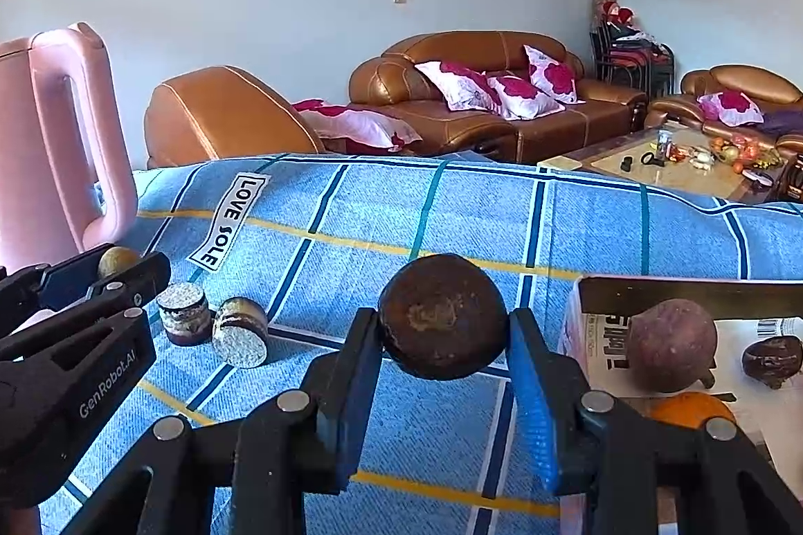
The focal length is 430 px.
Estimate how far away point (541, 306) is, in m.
0.259
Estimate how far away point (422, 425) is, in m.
0.187
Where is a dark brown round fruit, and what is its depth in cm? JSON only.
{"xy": [444, 318], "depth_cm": 11.1}
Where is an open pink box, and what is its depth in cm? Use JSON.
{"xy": [699, 287], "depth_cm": 21.6}
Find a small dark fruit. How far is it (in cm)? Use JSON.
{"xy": [773, 360], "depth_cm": 17.1}
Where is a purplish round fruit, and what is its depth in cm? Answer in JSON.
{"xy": [671, 346], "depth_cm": 17.5}
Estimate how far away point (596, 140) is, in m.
2.627
